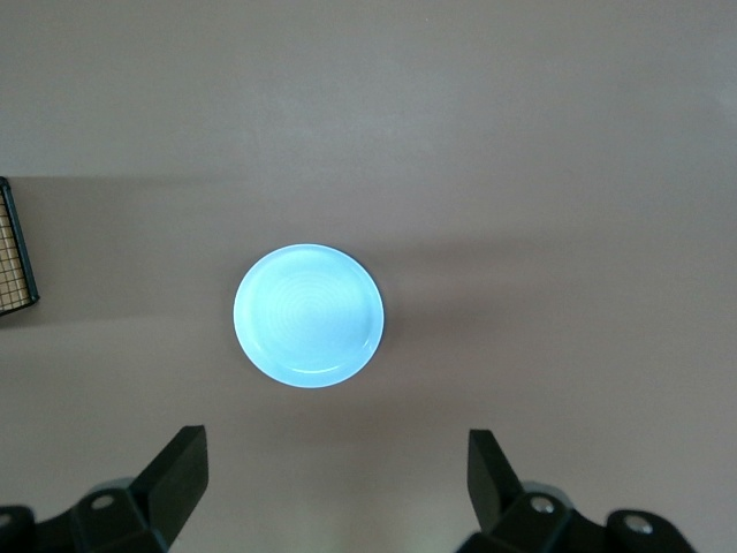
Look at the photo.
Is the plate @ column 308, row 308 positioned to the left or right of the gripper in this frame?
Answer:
left
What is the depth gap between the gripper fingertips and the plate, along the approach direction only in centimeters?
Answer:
39.8 centimeters
